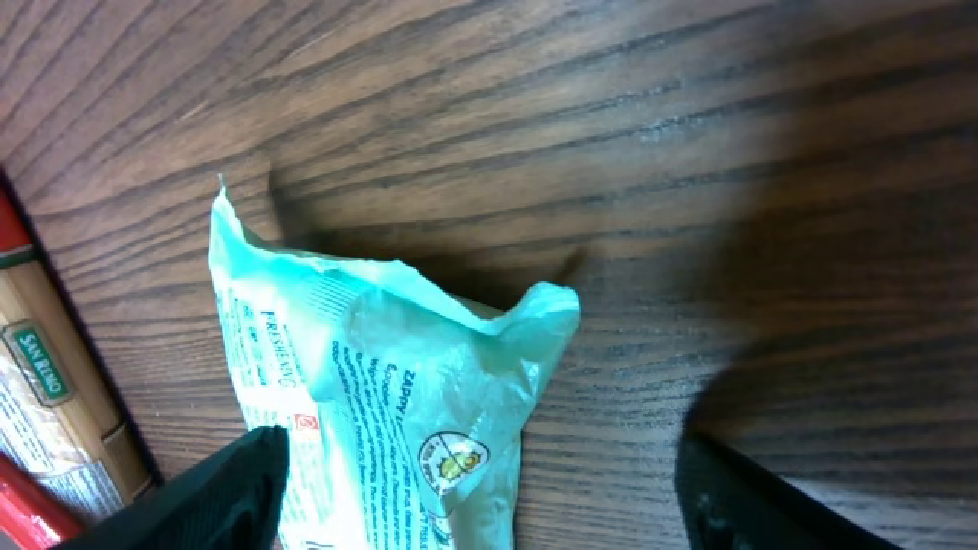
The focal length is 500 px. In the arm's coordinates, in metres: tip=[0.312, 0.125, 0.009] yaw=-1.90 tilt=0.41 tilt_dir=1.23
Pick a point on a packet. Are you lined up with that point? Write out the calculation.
Packet: at (399, 373)
Where the gripper would land: (483, 454)
Gap right in the image ≈ -0.010 m
Gap up in the image ≈ 0.023 m
Image right, in the arm's axes = (cos(yaw), sin(yaw)) = (cos(-1.90), sin(-1.90)) = (-0.323, -0.946)
Image up, in the arm's axes = (-sin(yaw), cos(yaw)) = (0.946, -0.323)
Move = gap right * image right + gap up * image up = -0.010 * (-0.323, -0.946) + 0.023 * (0.946, -0.323) = (0.025, 0.002) m
Target = tip + move = (0.312, 0.125) + (0.025, 0.002) = (0.337, 0.127) m
Length of the move = sqrt(0.025^2 + 0.002^2) = 0.025 m
Lined up (within 0.02 m)? 0.025 >= 0.02, so no
